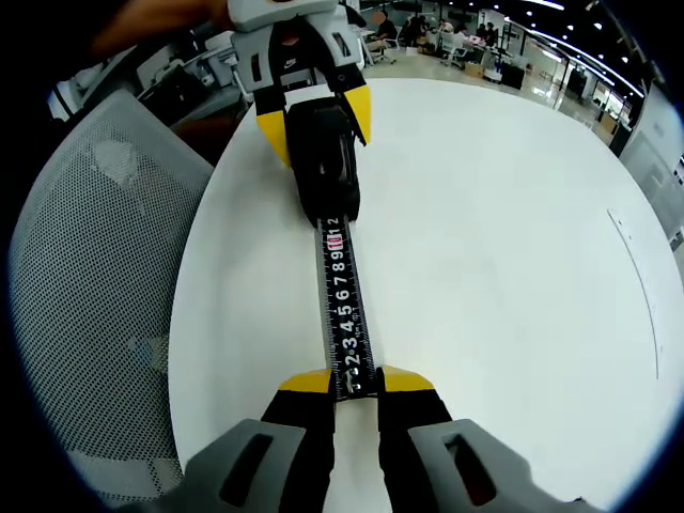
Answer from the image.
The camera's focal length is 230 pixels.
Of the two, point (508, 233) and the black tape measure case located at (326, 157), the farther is point (508, 233).
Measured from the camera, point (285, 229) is 183 mm away.
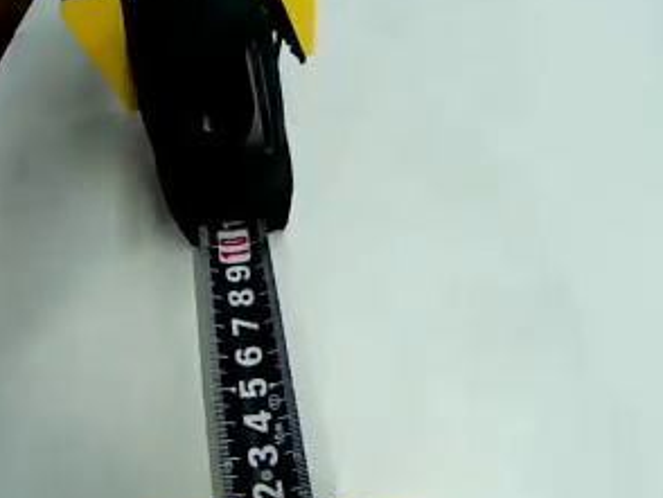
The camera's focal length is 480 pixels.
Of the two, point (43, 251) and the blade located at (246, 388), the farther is point (43, 251).
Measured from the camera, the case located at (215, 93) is 133 mm away.
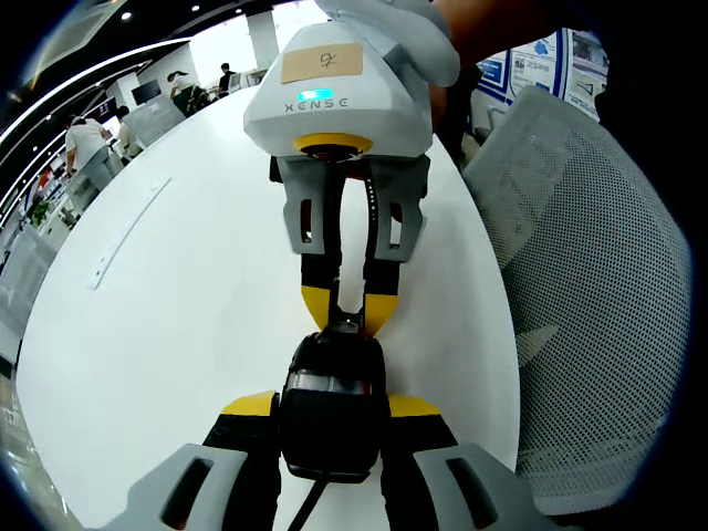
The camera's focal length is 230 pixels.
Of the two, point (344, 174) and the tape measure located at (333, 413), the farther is point (344, 174).
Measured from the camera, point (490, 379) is 150 mm away.
